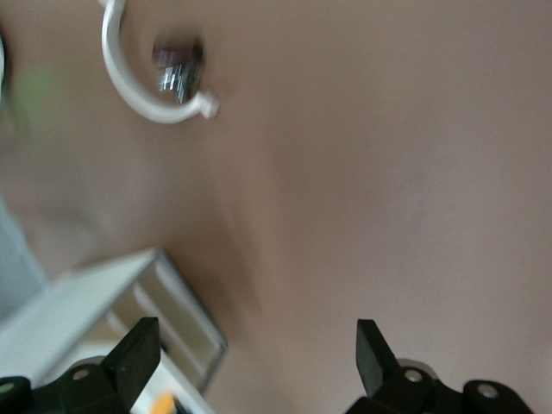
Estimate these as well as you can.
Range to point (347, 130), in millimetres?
418 millimetres
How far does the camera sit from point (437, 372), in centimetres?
57.7 centimetres
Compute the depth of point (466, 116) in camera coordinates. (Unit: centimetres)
36.6 centimetres
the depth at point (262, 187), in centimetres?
50.3 centimetres
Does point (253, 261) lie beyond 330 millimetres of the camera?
yes
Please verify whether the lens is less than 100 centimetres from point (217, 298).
yes
